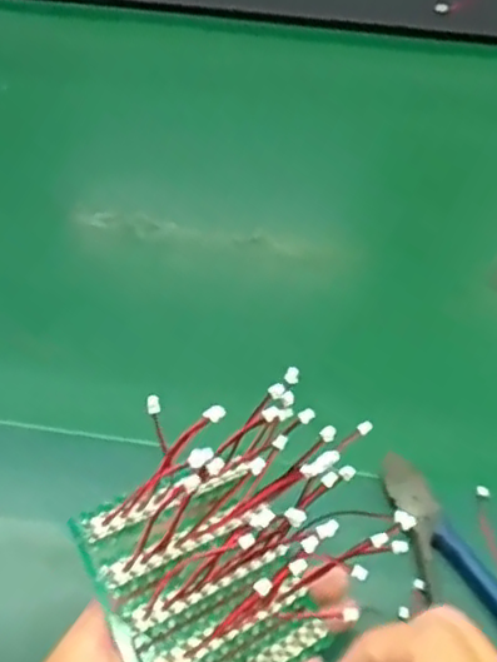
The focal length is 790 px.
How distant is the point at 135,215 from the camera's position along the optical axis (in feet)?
2.42

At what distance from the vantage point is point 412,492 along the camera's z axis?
1.203ft

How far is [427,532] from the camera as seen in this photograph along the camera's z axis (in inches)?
14.01

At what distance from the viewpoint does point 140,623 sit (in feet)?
0.89

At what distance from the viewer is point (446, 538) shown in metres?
0.35

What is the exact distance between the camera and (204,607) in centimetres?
28.7

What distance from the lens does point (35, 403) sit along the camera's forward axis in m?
0.73

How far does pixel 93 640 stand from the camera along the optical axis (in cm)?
27.1

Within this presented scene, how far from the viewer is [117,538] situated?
0.28 m
